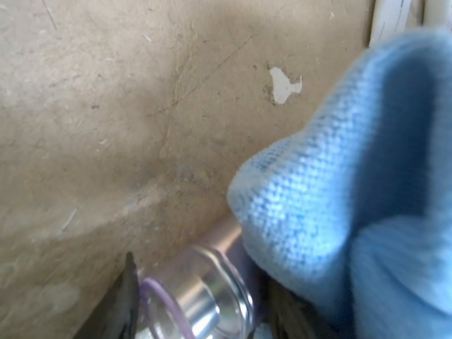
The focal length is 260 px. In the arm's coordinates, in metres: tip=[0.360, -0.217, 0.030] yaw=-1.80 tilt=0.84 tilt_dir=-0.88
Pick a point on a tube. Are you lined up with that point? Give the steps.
Tube: pixel (200, 291)
Where the gripper would land, going straight down: (207, 280)
Offset right in the image ~ -0.007 m
Offset up in the image ~ 0.000 m
Image right, in the arm's axes = (cos(yaw), sin(yaw)) = (cos(-1.80), sin(-1.80)) = (-0.227, -0.974)
Image up, in the arm's axes = (-sin(yaw), cos(yaw)) = (0.974, -0.227)
Move = offset right * image right + offset up * image up = -0.007 * (-0.227, -0.974) + 0.000 * (0.974, -0.227) = (0.002, 0.007) m
New position = tip + move = (0.360, -0.217) + (0.002, 0.007) = (0.362, -0.210) m
Distance to move = sqrt(0.002**2 + 0.007**2) = 0.007 m
Lined up (within 0.02 m)? 0.007 < 0.02, so yes
